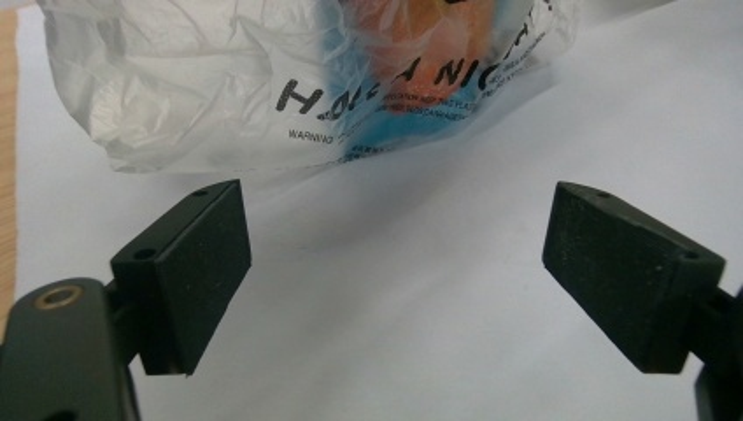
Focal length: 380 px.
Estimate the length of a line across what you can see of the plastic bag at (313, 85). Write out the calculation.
Real span ≈ 20.5 cm
Opposite edges: (56, 85), (502, 85)
Apparent span = 502 − 56 = 446 px
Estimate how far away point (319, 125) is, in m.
0.162
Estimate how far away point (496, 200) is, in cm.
19.3
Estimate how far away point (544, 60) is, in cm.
26.6
